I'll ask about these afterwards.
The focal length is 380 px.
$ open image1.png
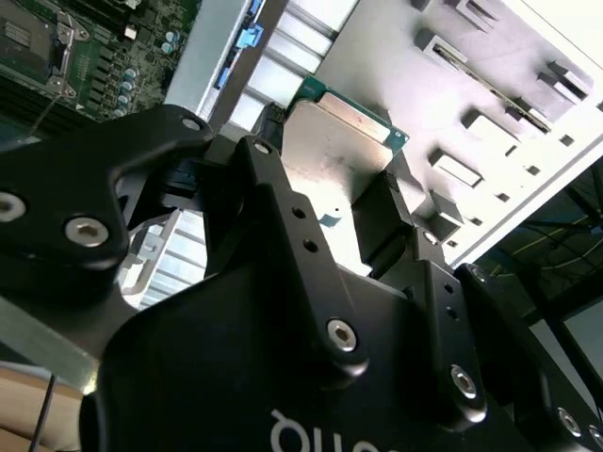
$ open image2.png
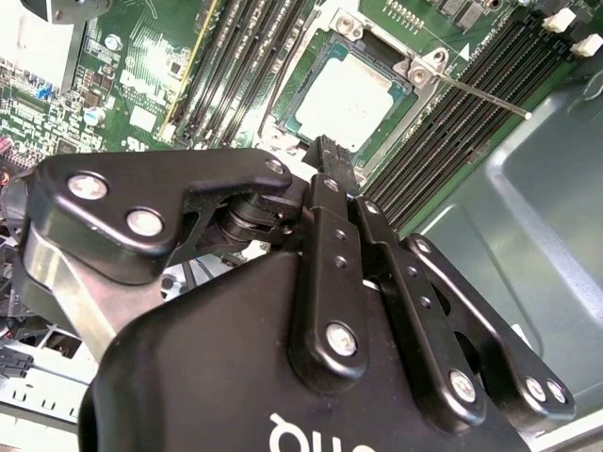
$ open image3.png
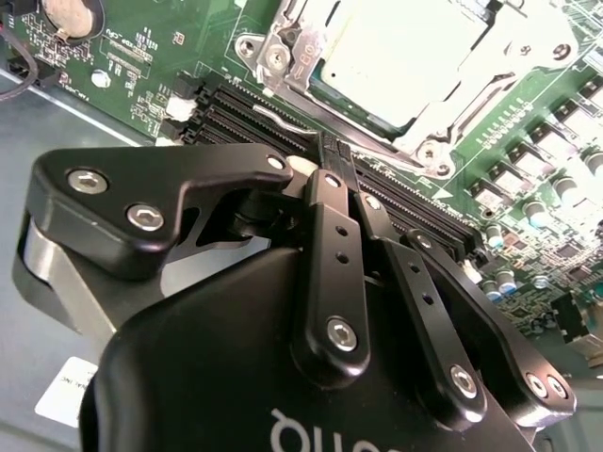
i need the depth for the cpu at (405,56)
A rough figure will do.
Approx. 129mm.
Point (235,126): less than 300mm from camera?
Yes.
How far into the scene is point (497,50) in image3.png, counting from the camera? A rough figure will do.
Approx. 123mm.
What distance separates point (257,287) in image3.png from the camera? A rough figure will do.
Approx. 79mm.
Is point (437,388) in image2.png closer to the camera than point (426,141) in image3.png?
Yes.
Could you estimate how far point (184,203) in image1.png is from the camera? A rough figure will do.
Approx. 107mm.
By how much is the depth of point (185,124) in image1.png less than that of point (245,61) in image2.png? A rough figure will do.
93mm.
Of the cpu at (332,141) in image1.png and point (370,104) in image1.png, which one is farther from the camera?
Point (370,104) in image1.png.
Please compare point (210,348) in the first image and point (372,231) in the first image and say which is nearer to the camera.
Point (210,348) in the first image.
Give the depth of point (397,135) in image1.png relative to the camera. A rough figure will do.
Approx. 146mm.
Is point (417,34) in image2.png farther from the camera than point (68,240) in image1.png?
Yes.
